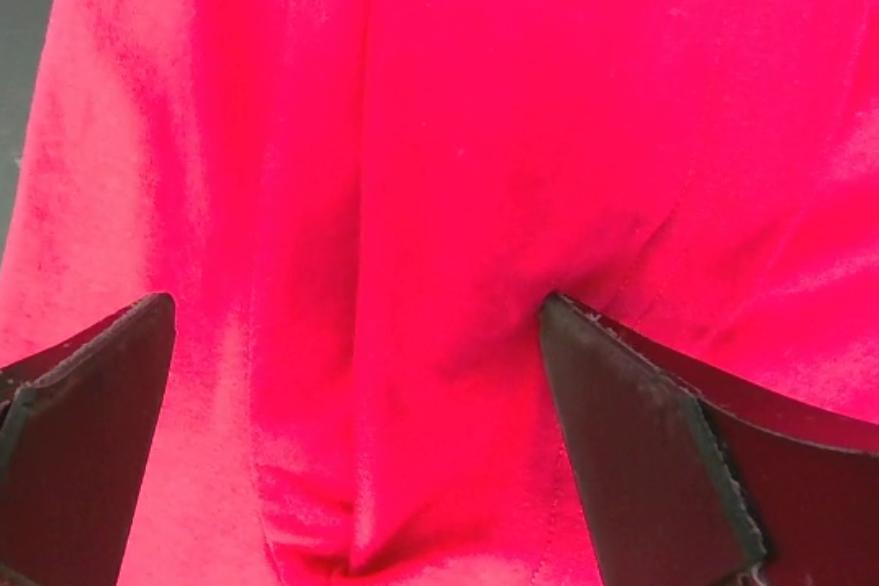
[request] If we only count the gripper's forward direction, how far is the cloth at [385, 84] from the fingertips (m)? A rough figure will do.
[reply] 0.03 m
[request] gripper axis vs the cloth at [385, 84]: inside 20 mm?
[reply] no
